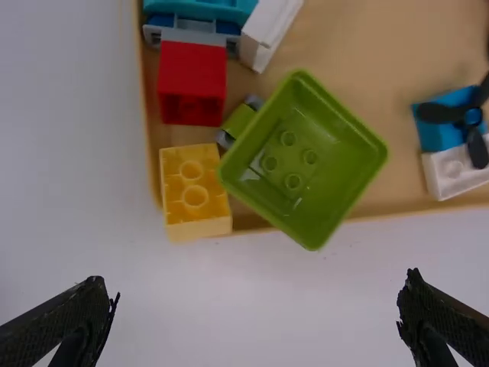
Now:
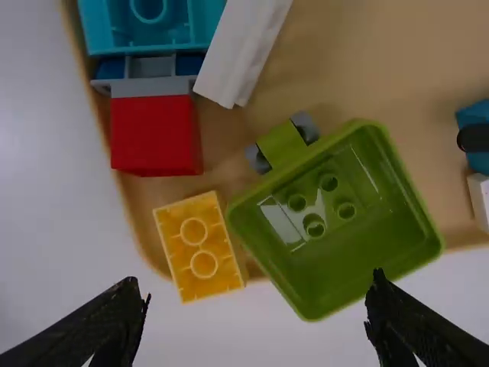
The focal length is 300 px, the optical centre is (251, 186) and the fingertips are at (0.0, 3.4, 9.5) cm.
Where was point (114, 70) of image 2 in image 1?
[164, 22]
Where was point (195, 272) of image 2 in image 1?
[185, 202]
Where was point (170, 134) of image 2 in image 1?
[208, 72]
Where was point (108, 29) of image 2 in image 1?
out of view
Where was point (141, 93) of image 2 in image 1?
[187, 40]
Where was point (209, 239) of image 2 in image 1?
[204, 179]
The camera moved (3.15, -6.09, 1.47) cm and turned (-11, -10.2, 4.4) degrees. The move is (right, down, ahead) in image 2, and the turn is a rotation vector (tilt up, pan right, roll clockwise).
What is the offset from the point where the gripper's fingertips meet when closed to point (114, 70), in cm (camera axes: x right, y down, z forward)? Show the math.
Match in image 1: (164, 22)
Lens distortion: small
With the camera's turn undone = (164, 22) rotated by (11, 10.2, -4.4) degrees = (197, -47)
Parallax in y = -47 − 70 = -117 px
Pixels from centre = -47 − 186 = -233 px
Depth = (focal length × move down − pixels from centre × move ahead) / parallax = (300 × (-6.09) − (-233) × 1.47) / (-117) = (-1827 − (-342.51)) / (-117) = -1484.49 / (-117) = 12.7 cm
Right of the camera = (x − centre x) × depth / focal length = (114 − 251) × 12.7 / 300 = -5.8 cm
Down from the camera = (y − centre y) × depth / focal length = (70 − 186) × 12.7 / 300 = -4.9 cm
Offset = (right, down, depth) − fingertips = (-5.8, -4.9, 12.7) − (0.0, 3.4, 9.5) = (-5.8, -8.3, 3.2) cm
Between the fingers? no
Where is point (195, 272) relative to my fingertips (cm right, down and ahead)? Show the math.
Match in image 1: (185, 202)
Lens distortion: small
With the camera's turn undone = (185, 202) rotated by (11, 10.2, -4.4) degrees = (238, 147)
Parallax in y = 147 − 272 = -125 px
Pixels from centre = 147 − 186 = -39 px
Depth = (focal length × move down − pixels from centre × move ahead) / parallax = (300 × (-6.09) − (-39) × 1.47) / (-125) = (-1827 − (-57.33)) / (-125) = -1769.67 / (-125) = 14.2 cm
Right of the camera = (x − centre x) × depth / focal length = (195 − 251) × 14.2 / 300 = -2.7 cm
Down from the camera = (y − centre y) × depth / focal length = (272 − 186) × 14.2 / 300 = 4.1 cm
Offset = (right, down, depth) − fingertips = (-2.7, 4.1, 14.2) − (0.0, 3.4, 9.5) = (-2.7, 0.7, 4.7) cm
Between the fingers? no
